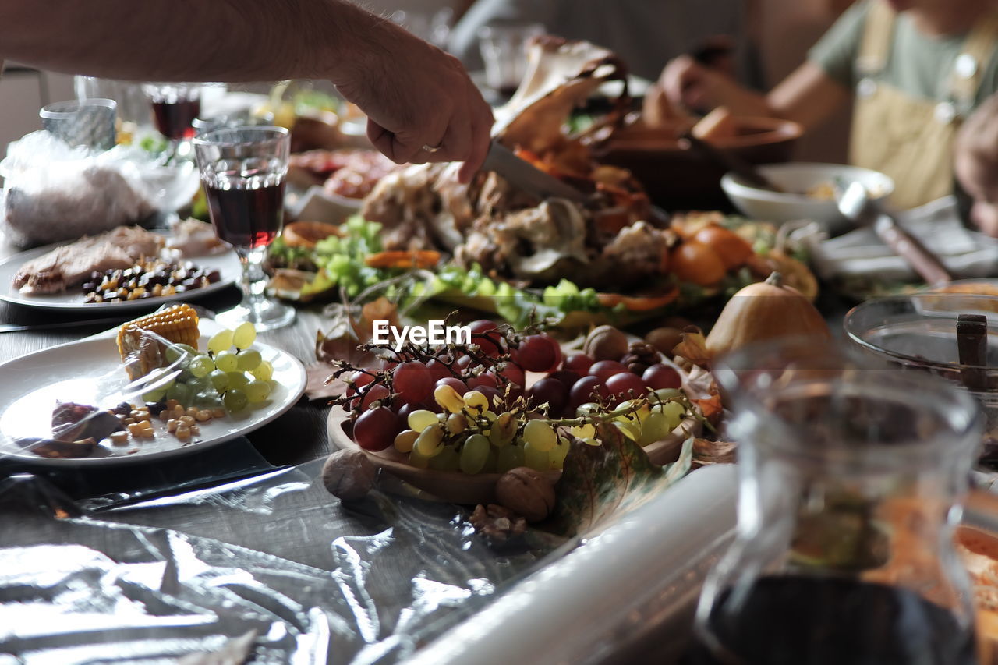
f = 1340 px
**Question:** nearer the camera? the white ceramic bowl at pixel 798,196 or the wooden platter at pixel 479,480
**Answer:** The wooden platter

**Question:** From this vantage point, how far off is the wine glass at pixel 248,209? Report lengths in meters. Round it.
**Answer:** 1.19 m

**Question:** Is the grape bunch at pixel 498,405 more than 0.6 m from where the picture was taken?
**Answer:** Yes

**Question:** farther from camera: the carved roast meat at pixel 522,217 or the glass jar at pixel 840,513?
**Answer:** The carved roast meat

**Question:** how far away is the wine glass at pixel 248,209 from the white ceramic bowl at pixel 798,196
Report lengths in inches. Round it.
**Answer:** 27 in

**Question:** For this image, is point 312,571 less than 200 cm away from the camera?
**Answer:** Yes

